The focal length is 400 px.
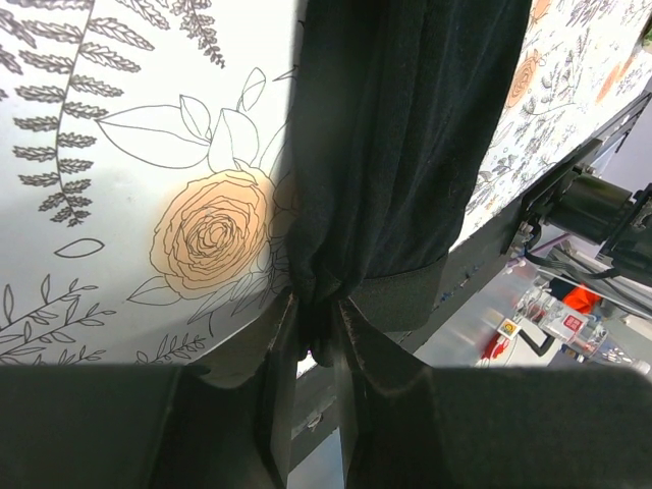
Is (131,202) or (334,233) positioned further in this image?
(334,233)

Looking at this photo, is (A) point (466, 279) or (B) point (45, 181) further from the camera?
(A) point (466, 279)

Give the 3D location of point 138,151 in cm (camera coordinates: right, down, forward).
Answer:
(-3.8, -2.0, 8.3)

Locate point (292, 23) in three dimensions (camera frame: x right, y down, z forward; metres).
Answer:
(-0.006, -0.053, 0.094)

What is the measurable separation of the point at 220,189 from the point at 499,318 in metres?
0.699

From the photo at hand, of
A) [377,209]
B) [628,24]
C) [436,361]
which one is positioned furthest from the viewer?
[436,361]

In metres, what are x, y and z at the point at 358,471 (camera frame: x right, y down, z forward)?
(0.007, 0.040, 0.071)

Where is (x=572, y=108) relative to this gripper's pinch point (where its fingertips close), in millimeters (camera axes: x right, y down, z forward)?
(203, -129, 164)

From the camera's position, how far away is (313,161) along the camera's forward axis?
0.354 ft

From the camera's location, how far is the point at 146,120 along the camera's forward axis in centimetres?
8.1

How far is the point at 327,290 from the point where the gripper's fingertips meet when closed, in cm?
2.1

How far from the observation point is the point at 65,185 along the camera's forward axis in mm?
76

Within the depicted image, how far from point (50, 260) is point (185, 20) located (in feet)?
0.182

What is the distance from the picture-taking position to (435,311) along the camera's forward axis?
0.336 m

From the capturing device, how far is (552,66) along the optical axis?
23.2cm

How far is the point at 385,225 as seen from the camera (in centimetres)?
13.2

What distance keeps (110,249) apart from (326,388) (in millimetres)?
185

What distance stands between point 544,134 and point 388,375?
0.967 ft

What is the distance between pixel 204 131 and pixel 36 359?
2.57 inches

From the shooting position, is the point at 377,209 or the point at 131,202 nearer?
the point at 131,202

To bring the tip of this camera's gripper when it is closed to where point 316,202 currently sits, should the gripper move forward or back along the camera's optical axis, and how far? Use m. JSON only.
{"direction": "back", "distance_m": 0.037}

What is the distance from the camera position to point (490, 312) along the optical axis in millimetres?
574

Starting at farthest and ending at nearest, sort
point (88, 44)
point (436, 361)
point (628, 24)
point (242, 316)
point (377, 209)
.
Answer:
point (436, 361) > point (628, 24) > point (242, 316) > point (377, 209) > point (88, 44)

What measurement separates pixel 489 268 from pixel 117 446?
41.9 cm

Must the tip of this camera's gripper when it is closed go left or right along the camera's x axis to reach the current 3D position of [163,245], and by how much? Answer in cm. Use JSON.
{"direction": "left", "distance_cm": 3.8}

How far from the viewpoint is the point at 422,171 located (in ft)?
0.457

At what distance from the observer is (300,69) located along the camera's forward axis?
99mm
